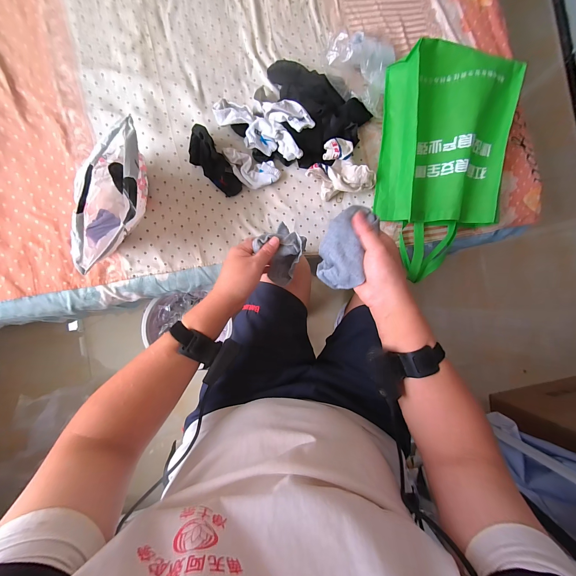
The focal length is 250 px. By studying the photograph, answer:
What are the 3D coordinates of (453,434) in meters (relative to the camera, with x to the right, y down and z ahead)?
(0.205, 0.181, 0.311)

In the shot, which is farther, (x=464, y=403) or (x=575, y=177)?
(x=575, y=177)

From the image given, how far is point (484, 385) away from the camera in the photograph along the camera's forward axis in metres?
1.07

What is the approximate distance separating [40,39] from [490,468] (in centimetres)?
113.6

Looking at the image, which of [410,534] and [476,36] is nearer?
[410,534]

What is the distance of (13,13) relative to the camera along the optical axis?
0.56 metres

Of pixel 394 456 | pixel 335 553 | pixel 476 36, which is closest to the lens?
pixel 335 553

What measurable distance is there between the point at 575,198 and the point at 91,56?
180.9 cm

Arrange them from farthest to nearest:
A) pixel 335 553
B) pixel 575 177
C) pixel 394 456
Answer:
1. pixel 575 177
2. pixel 394 456
3. pixel 335 553

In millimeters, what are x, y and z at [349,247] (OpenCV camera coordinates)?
(88, -57, 359)

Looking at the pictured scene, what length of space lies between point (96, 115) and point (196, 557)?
2.584 feet

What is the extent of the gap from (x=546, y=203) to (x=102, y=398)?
1.87m

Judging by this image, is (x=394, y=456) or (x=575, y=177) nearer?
(x=394, y=456)

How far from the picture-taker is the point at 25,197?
0.56 metres

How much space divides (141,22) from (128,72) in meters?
0.13

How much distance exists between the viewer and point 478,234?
0.66 metres

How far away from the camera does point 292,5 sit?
24.54 inches

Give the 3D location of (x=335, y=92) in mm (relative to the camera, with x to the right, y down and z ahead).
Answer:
(115, -470, 606)

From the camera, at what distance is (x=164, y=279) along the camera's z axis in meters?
0.59

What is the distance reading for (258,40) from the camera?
0.62 meters

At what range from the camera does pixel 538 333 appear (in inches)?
46.43

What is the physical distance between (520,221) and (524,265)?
871 mm

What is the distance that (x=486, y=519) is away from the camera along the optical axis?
9.42 inches
